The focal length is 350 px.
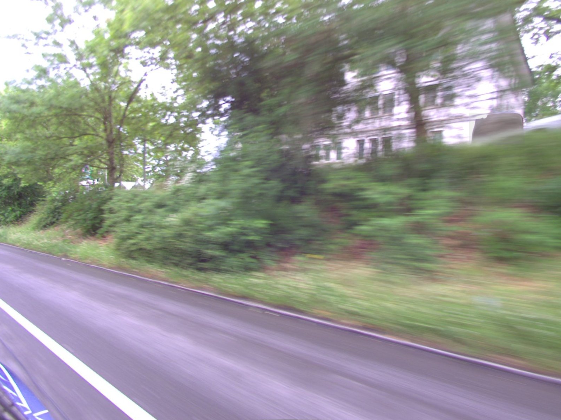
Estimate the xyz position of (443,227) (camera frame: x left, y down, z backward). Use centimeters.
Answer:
(-298, 32, -635)

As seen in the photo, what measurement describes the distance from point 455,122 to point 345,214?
3532mm

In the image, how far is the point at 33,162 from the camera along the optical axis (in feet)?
54.3

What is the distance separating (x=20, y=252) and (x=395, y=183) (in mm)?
17893

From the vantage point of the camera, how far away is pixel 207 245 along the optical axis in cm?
814

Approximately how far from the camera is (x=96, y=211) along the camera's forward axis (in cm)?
1765

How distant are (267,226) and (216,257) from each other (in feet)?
5.40

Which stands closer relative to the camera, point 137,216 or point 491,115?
point 491,115

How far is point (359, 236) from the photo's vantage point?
294 inches

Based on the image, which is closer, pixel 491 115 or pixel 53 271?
pixel 491 115

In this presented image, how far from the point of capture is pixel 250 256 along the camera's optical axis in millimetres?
7950

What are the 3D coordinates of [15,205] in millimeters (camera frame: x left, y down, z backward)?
(24395, -407, -32945)

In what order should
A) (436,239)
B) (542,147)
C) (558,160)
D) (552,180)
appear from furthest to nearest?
(542,147) > (558,160) > (552,180) > (436,239)

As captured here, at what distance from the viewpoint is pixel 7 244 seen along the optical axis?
21.9 meters

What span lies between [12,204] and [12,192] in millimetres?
2556

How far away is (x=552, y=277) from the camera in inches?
201

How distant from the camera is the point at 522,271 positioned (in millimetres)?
5579

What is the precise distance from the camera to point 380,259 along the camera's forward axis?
6.66 m

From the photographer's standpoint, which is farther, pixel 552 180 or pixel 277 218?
pixel 277 218

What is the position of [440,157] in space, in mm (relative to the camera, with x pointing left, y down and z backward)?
(-3817, -1217, -8216)

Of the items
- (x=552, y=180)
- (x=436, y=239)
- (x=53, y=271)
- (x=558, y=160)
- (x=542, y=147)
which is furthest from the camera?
(x=53, y=271)

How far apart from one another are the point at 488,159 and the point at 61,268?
12944mm

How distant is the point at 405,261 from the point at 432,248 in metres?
0.55
